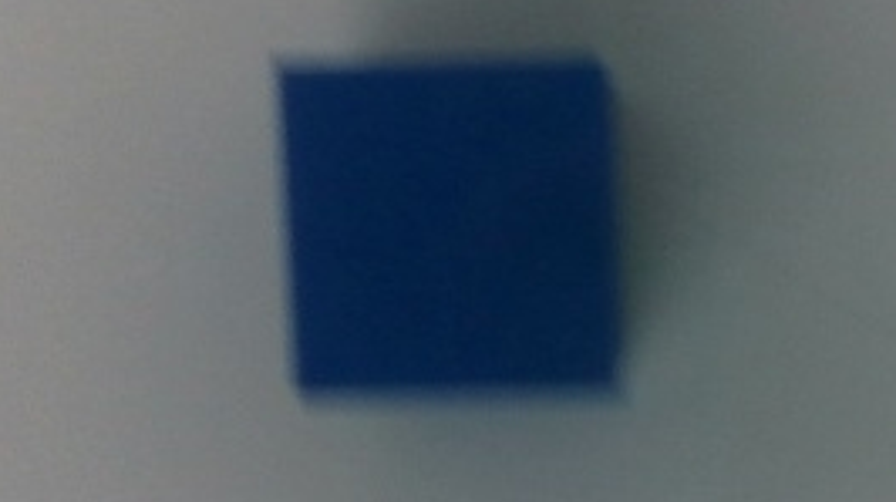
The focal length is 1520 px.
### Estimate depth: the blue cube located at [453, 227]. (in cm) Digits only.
22.5

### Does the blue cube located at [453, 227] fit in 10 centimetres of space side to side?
Yep

